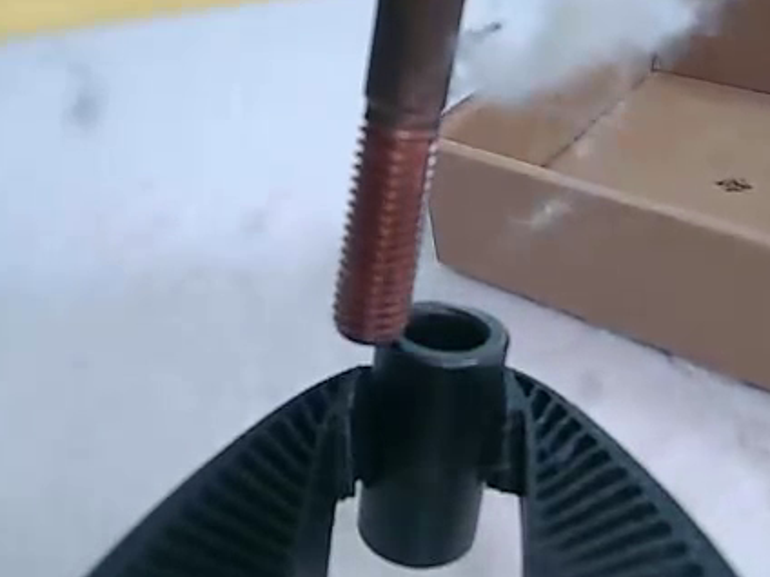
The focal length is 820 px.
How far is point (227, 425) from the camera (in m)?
0.194
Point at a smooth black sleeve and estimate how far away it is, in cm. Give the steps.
Location: (429, 456)
Edges: (419, 567), (439, 303)
Span in pixels = sqrt((439 - 419)**2 + (567 - 303)**2) = 265 px
Physical span ~ 4.0 cm
Depth = focal length * physical span / span in pixels = 820 * 4.0 / 265 = 12.4 cm
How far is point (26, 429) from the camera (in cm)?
19.7
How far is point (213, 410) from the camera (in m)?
0.198
